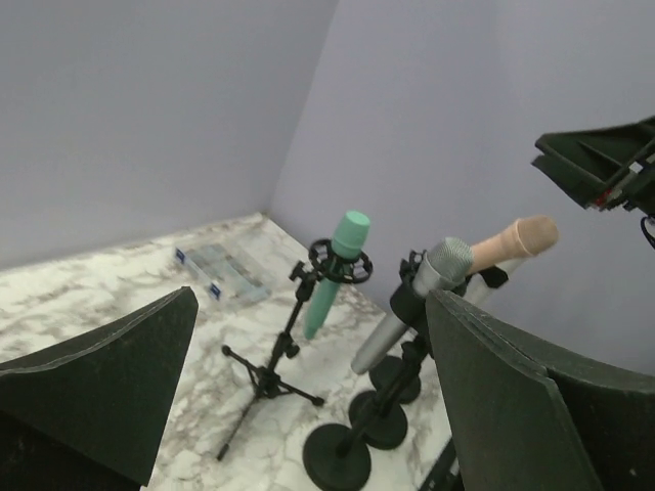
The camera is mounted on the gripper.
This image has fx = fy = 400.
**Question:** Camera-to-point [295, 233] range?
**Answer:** about 1.140 m

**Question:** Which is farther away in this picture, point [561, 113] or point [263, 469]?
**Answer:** point [561, 113]

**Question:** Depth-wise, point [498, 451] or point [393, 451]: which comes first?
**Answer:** point [498, 451]

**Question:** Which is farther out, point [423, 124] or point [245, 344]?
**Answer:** point [423, 124]

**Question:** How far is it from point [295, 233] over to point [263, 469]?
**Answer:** about 0.679 m

